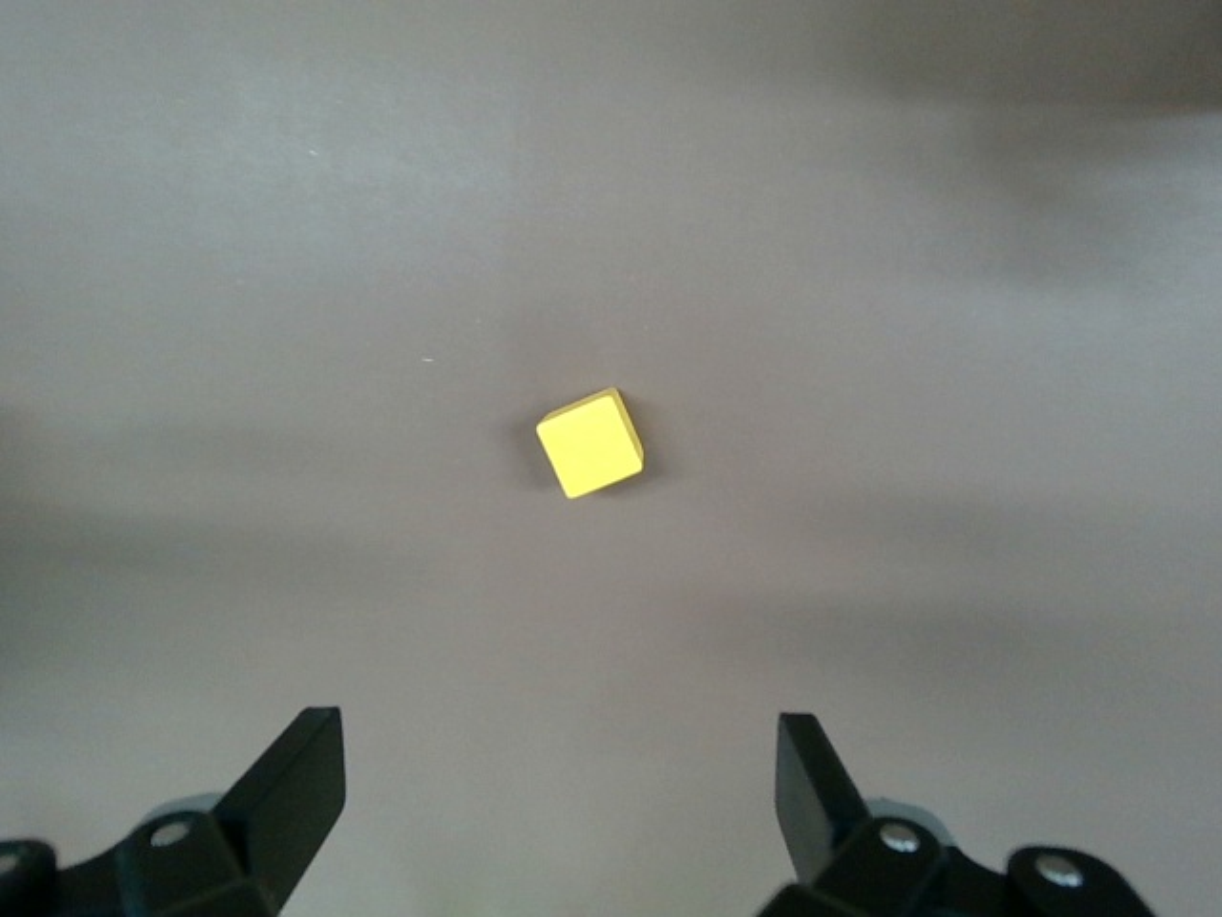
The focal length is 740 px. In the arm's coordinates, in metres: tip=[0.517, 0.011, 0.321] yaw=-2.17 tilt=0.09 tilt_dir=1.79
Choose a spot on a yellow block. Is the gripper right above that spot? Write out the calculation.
Yellow block: at (592, 444)
Going straight down, the gripper lands at: (621, 476)
Error right in the picture ≈ -0.017 m
Error up in the picture ≈ 0.019 m
Picture right, in the arm's axes = (cos(yaw), sin(yaw)) = (cos(-2.17), sin(-2.17)) = (-0.564, -0.826)
Picture up, in the arm's axes = (-sin(yaw), cos(yaw)) = (0.826, -0.564)
Move = error right · picture right + error up · picture up = -0.017 · (-0.564, -0.826) + 0.019 · (0.826, -0.564) = (0.025, 0.003) m
Goal = tip + move = (0.517, 0.011) + (0.025, 0.003) = (0.542, 0.014) m
Distance to move = √(0.025² + 0.003²) = 0.025 m
Lined up (within 0.02 m)? 0.025 ≥ 0.02, so no
